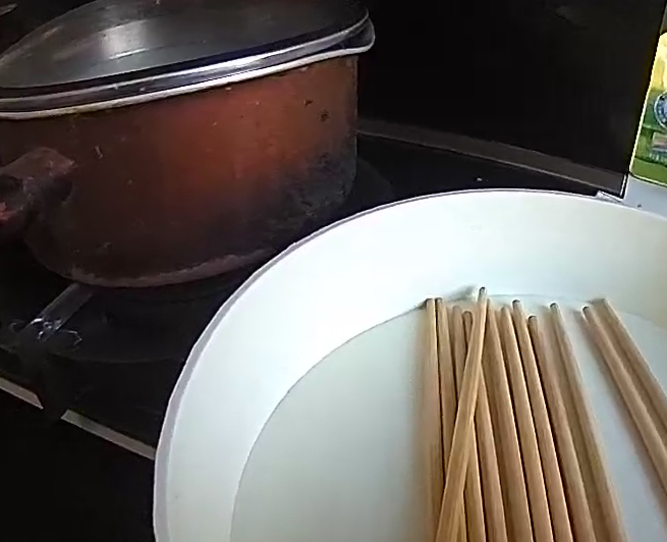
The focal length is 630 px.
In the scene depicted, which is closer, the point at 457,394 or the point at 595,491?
the point at 595,491

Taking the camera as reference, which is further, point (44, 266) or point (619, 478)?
point (44, 266)

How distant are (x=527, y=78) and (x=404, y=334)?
0.935 feet

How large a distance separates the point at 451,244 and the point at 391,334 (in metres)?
0.05

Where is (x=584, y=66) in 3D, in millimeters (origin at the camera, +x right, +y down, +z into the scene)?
(186, -168, 443)

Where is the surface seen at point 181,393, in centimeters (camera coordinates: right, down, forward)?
(-4.8, 3.6, 18.8)

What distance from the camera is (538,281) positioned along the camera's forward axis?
0.30 m

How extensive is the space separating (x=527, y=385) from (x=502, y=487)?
55 mm

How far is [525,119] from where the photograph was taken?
48.9 cm

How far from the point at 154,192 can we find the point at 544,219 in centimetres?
18.0

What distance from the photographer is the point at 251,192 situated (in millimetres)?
253

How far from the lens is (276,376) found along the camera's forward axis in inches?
10.01

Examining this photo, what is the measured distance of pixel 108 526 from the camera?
0.24m

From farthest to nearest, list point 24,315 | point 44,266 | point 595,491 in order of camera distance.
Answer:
1. point 44,266
2. point 24,315
3. point 595,491

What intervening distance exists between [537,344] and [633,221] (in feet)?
0.26

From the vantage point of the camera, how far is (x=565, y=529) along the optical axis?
0.645 feet

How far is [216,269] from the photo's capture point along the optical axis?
0.865 feet

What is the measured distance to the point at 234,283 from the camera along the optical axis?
0.900 ft

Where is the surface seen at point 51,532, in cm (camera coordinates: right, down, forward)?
(-12.8, 10.5, 23.6)

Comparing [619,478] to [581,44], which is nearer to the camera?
[619,478]

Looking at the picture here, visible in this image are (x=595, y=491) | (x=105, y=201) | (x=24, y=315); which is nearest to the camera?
(x=595, y=491)

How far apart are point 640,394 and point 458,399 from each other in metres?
0.09

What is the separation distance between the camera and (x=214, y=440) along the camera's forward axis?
20.7 centimetres
